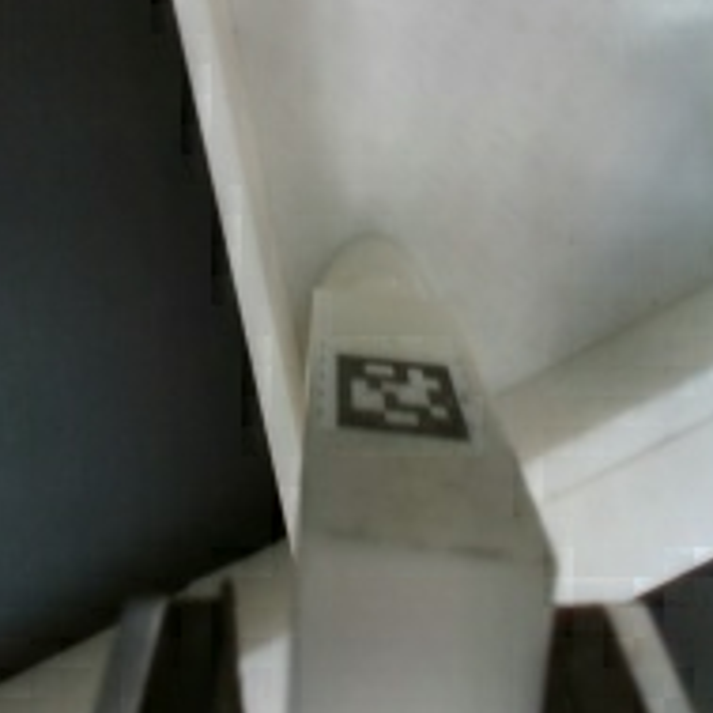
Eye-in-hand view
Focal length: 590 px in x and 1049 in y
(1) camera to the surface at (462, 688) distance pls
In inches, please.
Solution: Roughly 2.9 inches.
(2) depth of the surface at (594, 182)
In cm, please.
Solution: Roughly 15.6 centimetres.
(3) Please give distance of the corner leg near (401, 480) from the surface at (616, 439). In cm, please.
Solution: Roughly 8.1 centimetres.
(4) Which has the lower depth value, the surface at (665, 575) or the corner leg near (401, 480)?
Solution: The corner leg near (401, 480).
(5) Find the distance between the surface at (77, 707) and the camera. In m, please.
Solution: Roughly 0.165 metres.
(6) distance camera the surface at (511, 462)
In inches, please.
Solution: Roughly 3.4 inches.
